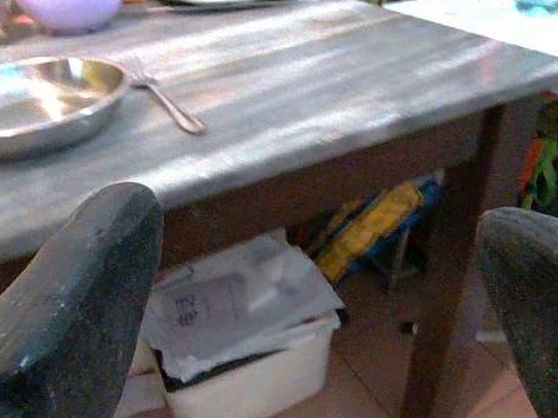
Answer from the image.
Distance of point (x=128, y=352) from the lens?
85 millimetres
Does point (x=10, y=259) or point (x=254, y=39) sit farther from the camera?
point (x=254, y=39)
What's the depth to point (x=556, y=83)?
482 millimetres
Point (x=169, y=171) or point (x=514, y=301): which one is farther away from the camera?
point (x=169, y=171)
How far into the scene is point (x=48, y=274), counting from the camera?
67 millimetres
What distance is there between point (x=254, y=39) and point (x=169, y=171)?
306 millimetres
